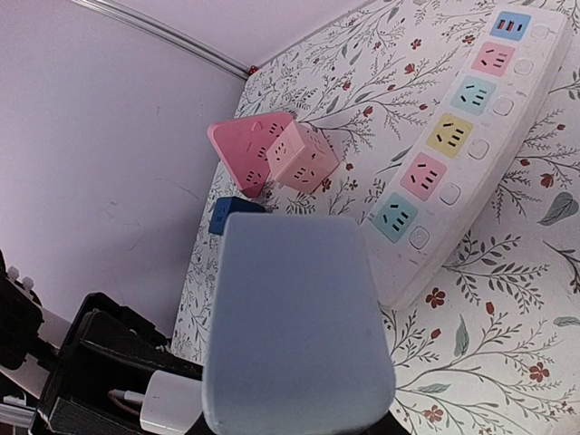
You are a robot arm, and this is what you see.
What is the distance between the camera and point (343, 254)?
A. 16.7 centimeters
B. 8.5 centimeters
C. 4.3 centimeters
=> B. 8.5 centimeters
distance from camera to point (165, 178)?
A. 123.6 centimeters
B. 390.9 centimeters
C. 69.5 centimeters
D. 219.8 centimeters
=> C. 69.5 centimeters
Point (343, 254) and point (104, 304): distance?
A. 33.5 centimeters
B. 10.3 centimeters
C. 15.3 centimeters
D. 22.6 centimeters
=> C. 15.3 centimeters
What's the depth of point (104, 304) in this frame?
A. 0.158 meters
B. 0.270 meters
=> A. 0.158 meters
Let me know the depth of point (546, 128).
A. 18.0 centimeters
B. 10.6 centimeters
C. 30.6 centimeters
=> A. 18.0 centimeters
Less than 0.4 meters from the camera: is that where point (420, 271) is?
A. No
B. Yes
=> B. Yes
